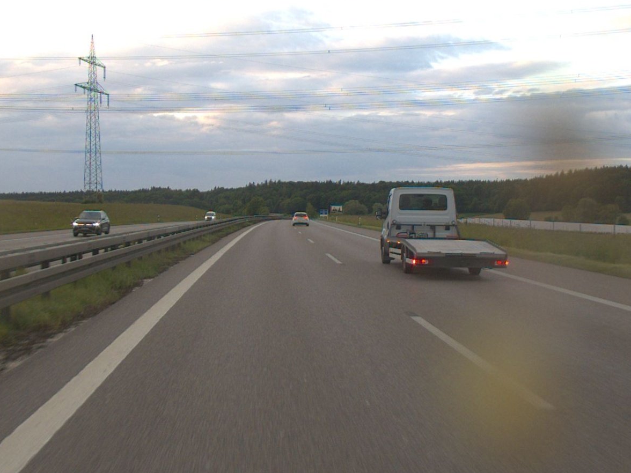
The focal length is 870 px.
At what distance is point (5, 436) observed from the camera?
583cm

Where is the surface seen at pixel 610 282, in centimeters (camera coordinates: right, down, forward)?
(670, 99, 2002)

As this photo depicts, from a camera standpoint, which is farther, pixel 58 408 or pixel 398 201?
pixel 398 201

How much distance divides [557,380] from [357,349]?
2395mm

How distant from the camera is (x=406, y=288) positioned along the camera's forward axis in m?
17.5

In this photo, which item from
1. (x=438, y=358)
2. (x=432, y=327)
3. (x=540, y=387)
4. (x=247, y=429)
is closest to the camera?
(x=247, y=429)

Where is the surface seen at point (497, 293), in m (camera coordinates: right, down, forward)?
(3.45, 1.04, 16.68)

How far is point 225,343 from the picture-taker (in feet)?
32.6

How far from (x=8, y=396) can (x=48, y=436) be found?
59.5 inches

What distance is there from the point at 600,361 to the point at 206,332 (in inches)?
181

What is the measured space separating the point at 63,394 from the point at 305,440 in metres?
2.35

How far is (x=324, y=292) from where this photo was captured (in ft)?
54.3

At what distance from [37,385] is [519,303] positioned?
9.53 m

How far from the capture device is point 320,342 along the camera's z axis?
10.2 metres

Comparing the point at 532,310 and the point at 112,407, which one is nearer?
the point at 112,407

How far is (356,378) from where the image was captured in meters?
7.97

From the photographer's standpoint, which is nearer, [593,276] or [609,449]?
[609,449]

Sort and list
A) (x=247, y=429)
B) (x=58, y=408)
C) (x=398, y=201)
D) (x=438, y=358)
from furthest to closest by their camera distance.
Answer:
1. (x=398, y=201)
2. (x=438, y=358)
3. (x=58, y=408)
4. (x=247, y=429)

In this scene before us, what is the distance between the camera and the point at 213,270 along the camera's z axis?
72.4 feet

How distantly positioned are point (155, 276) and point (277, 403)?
13.1 metres

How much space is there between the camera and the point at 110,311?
1283 cm

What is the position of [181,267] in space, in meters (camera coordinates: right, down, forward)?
(-3.57, 0.78, 23.00)

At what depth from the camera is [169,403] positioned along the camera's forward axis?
22.7ft
